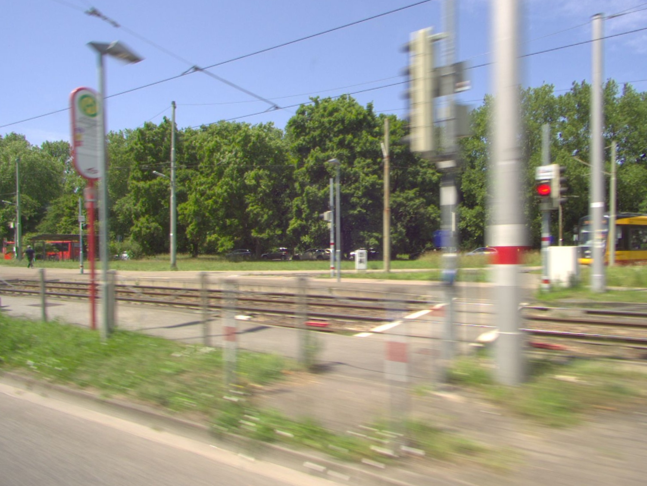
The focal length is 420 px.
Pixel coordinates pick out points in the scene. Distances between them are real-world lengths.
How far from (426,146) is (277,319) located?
6031 mm

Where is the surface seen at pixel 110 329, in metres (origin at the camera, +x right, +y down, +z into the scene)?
(-2.92, 1.15, 6.02)

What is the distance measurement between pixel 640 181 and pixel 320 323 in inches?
2468

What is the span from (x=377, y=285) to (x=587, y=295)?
251 inches

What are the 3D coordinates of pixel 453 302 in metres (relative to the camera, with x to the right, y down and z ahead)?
(1.51, 0.67, 4.81)

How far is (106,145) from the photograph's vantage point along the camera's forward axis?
19.7 ft

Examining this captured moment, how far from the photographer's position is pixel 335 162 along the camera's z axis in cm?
1634

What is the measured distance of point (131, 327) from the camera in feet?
21.8

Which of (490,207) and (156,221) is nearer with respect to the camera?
(156,221)

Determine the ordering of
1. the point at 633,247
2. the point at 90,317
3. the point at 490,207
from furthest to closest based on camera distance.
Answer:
the point at 490,207 → the point at 633,247 → the point at 90,317

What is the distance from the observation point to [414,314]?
8.87 meters

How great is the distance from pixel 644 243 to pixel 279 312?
2652 cm

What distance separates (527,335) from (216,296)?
374 inches

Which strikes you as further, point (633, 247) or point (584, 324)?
point (633, 247)

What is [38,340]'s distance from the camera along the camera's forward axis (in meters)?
6.13

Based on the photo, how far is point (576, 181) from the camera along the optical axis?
54.7m

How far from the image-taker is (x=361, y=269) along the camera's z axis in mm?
20309

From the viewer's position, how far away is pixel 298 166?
43.3 metres

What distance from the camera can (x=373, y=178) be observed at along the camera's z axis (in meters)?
38.4

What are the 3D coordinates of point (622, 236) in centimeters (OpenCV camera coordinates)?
(1833, -38, 2481)

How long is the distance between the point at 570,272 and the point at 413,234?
3270cm

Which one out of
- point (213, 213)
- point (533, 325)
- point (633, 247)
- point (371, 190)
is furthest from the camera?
point (213, 213)
